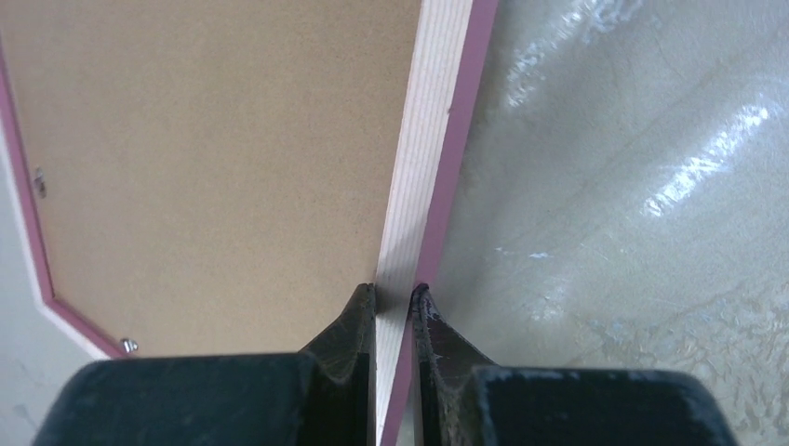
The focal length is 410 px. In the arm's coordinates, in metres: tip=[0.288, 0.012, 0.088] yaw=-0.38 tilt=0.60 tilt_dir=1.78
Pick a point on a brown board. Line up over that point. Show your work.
Brown board: at (209, 111)
Spot straight below the gripper: (397, 299)
Offset right in the picture: about -0.125 m
Offset up in the picture: about 0.064 m
Picture right, in the arm's axes = (cos(yaw), sin(yaw)) = (cos(-0.38), sin(-0.38)) = (0.929, -0.371)
Picture up, in the arm's axes = (-sin(yaw), cos(yaw)) = (0.371, 0.929)
Move = offset right * picture right + offset up * picture up = -0.125 * (0.929, -0.371) + 0.064 * (0.371, 0.929) = (-0.092, 0.106) m
Target = tip + move = (0.288, 0.012) + (-0.092, 0.106) = (0.196, 0.118) m
Length of the move = sqrt((-0.092)^2 + 0.106^2) = 0.140 m
Lined up before the move (within 0.02 m)? 0.140 >= 0.02, so no
